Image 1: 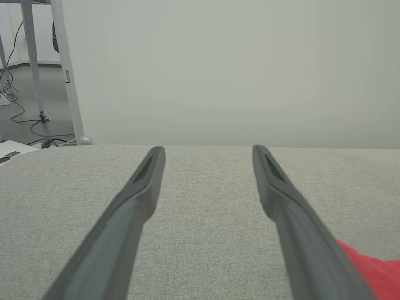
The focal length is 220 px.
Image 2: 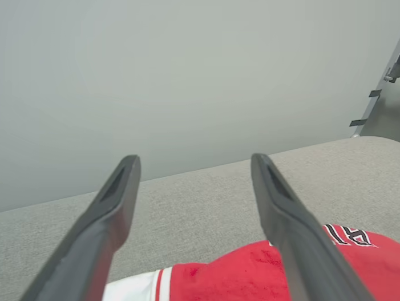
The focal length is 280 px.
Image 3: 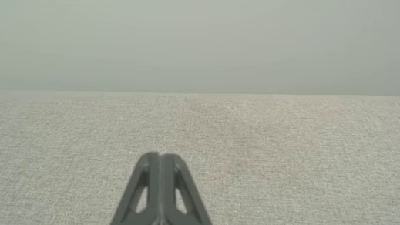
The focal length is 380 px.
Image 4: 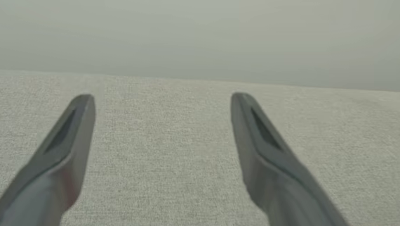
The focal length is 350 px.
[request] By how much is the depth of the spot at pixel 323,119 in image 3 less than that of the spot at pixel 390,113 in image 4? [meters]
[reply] 0.088 m
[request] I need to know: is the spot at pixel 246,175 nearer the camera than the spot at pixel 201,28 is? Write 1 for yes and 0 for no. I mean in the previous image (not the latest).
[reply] 1
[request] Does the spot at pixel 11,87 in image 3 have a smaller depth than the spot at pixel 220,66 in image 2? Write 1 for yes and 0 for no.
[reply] 0
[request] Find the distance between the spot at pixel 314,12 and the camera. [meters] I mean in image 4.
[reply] approx. 0.642 m
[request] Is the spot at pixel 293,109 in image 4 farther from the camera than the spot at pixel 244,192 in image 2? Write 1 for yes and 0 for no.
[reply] 1
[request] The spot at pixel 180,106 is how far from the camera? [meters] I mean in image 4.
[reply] approx. 0.385 m
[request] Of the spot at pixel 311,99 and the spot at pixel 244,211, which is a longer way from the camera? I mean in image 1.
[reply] the spot at pixel 311,99
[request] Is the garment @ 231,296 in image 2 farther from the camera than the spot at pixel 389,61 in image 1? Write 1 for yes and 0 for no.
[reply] 0
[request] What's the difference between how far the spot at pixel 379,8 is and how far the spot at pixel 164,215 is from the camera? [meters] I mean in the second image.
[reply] approx. 0.276 m
